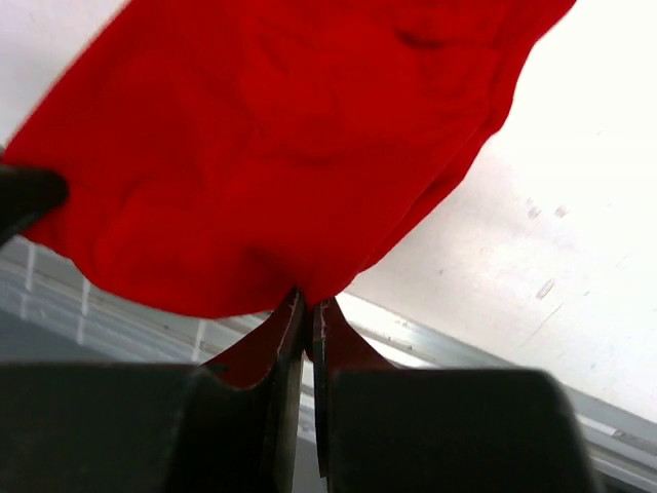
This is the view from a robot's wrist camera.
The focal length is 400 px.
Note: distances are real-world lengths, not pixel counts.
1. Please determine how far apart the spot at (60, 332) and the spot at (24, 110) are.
Approximately 18.0 cm.
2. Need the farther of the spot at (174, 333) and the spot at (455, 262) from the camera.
The spot at (174, 333).
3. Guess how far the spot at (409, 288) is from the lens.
Approximately 27.7 cm.
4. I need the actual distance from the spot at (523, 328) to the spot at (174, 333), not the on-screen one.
Approximately 26.2 cm.
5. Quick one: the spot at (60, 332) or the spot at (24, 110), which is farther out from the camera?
The spot at (60, 332).
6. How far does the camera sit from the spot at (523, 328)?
Approximately 27.2 cm.
